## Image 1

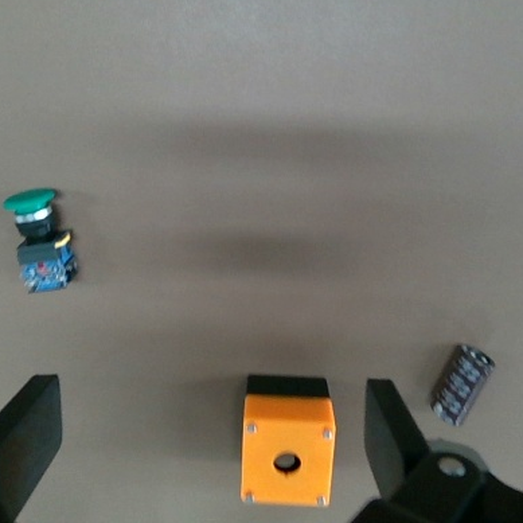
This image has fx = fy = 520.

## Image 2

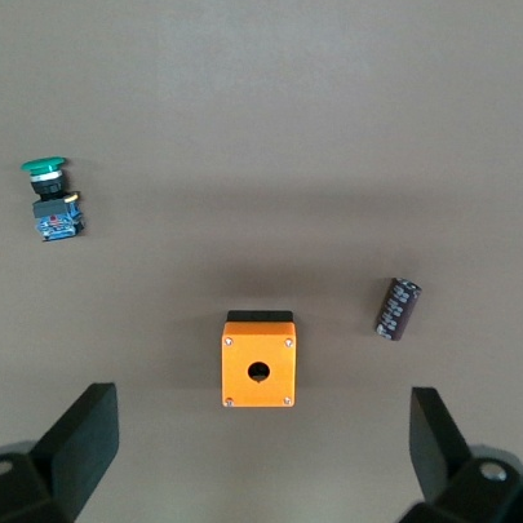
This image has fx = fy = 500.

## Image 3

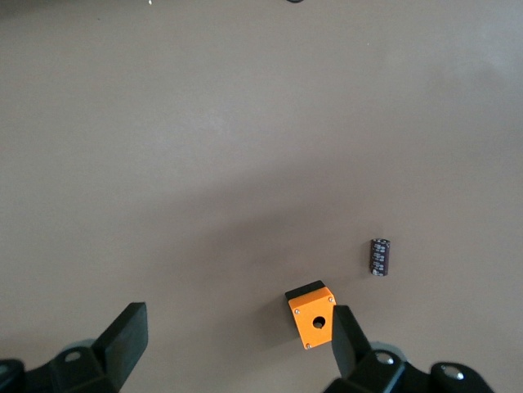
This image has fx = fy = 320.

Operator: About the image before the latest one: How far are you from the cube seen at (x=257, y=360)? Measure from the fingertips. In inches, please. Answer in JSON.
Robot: {"estimate_in": 13.4}
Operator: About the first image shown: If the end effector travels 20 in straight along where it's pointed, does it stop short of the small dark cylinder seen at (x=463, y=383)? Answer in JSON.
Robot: {"estimate": false}
